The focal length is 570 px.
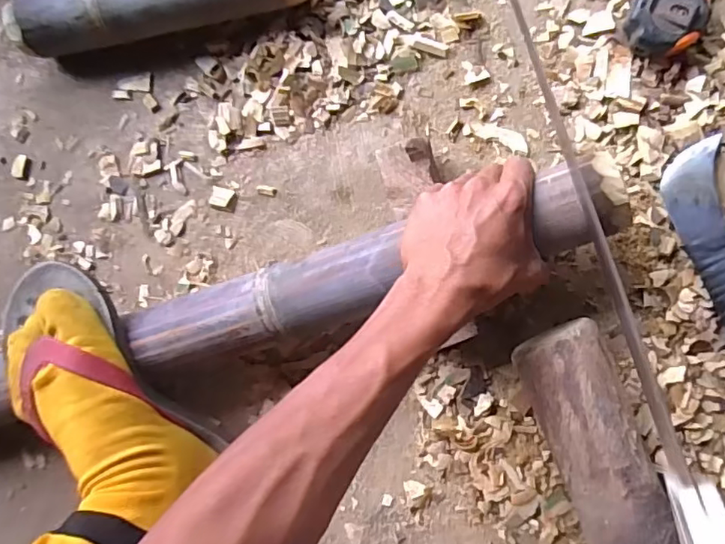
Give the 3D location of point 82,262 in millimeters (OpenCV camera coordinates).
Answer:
(-244, -9, 527)

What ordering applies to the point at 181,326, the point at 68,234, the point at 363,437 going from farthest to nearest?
the point at 68,234 → the point at 181,326 → the point at 363,437

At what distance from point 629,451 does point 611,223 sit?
14.9 centimetres

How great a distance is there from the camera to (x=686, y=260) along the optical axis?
16.30 inches

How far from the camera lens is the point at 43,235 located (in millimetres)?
535

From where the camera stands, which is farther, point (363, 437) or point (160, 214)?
point (160, 214)

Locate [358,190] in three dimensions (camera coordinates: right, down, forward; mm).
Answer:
(-1, -69, 481)

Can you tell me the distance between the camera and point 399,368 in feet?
1.018

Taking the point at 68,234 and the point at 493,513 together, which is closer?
the point at 493,513

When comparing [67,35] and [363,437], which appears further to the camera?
[67,35]

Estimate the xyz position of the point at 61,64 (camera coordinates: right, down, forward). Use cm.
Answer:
(-27.1, -19.0, 53.8)

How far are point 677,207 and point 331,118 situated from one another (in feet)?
0.949

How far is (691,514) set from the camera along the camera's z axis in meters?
0.242

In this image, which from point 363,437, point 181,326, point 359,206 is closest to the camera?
point 363,437

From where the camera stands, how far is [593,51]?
435 mm

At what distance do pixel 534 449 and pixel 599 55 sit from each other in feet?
1.042

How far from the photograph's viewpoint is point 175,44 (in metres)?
0.511

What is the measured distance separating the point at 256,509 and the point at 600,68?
39.6cm

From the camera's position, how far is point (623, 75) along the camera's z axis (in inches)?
16.63

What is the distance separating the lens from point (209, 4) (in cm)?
45.5

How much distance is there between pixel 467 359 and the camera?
450mm

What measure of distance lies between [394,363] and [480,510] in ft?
0.670

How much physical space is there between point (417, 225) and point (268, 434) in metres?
0.161
